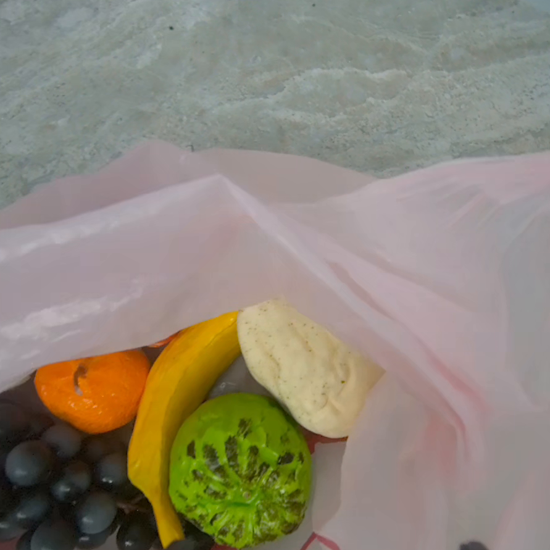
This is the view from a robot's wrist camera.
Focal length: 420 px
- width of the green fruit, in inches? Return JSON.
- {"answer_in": 2.5}
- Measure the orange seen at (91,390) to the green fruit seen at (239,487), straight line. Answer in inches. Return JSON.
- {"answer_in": 3.6}
